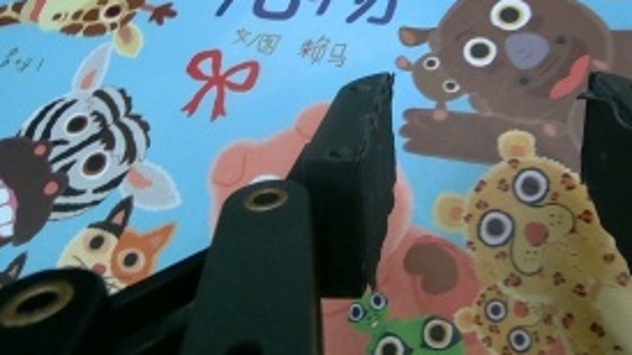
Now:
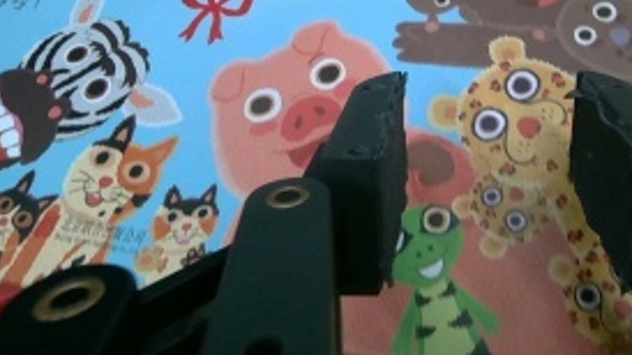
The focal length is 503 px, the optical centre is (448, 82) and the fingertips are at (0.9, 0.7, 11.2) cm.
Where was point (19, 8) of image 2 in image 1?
[22, 69]
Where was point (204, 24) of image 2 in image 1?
[207, 98]
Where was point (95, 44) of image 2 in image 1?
[96, 114]
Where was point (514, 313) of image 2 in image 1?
out of view
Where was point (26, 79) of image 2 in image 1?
[24, 149]
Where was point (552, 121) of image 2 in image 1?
[560, 227]
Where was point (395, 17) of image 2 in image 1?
[403, 102]
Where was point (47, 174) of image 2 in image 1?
[39, 257]
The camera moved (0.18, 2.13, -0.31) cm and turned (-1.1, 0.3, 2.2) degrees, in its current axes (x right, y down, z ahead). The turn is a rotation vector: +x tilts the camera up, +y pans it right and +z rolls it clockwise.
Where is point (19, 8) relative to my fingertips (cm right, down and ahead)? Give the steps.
Same point in image 1: (22, 69)
Lens distortion: small
Corrected for the turn = (22, 69) rotated by (1.1, -0.3, -2.2) degrees = (17, 76)
Shift in y = 76 - 8 = 68 px
Pixels from centre = 76 - 82 = -6 px
Depth = (focal length × move down - pixels from centre × move ahead) / shift = (503 × 2.13 - (-6) × (-0.31)) / 68 = (1071.39 - 1.86) / 68 = 1069.53 / 68 = 15.7 cm
Right of the camera = (x - centre x) × depth / focal length = (19 - 448) × 15.7 / 503 = -13.4 cm
Down from the camera = (y - centre y) × depth / focal length = (8 - 82) × 15.7 / 503 = -2.3 cm
From the fingertips = (right, down, depth) - fingertips = (-13.4, -2.3, 15.7) - (0.9, 0.7, 11.2) = (-14.3, -3.0, 4.5) cm
Would the fingertips close on that exact spot? no
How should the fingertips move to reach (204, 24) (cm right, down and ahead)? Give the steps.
Same point in image 1: (207, 98)
Lens distortion: small
Corrected for the turn = (207, 98) rotated by (1.1, -0.3, -2.2) degrees = (205, 98)
Shift in y = 98 - 24 = 74 px
Pixels from centre = 98 - 82 = 16 px
Depth = (focal length × move down - pixels from centre × move ahead) / shift = (503 × 2.13 - 16 × (-0.31)) / 74 = (1071.39 - (-4.96)) / 74 = 1076.35 / 74 = 14.5 cm
Right of the camera = (x - centre x) × depth / focal length = (204 - 448) × 14.5 / 503 = -7.0 cm
Down from the camera = (y - centre y) × depth / focal length = (24 - 82) × 14.5 / 503 = -1.7 cm
From the fingertips = (right, down, depth) - fingertips = (-7.0, -1.7, 14.5) - (0.9, 0.7, 11.2) = (-7.9, -2.4, 3.3) cm
Would the fingertips close on that exact spot? no
